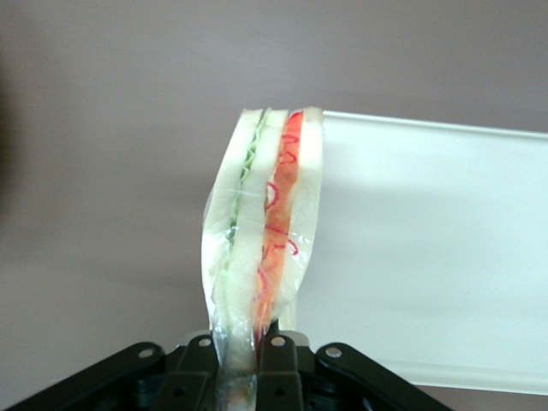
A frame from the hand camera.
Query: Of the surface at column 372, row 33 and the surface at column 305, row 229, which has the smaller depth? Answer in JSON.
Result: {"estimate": "surface at column 305, row 229"}
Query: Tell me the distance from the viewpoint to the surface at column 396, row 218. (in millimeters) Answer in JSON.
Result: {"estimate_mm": 314}
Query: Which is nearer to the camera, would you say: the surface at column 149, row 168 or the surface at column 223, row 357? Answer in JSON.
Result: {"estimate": "surface at column 223, row 357"}
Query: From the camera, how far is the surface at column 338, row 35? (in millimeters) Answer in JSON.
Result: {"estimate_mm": 277}
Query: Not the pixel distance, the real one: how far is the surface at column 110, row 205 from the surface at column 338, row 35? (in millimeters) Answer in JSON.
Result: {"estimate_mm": 256}
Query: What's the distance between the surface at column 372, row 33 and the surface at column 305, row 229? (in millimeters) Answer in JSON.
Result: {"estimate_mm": 221}
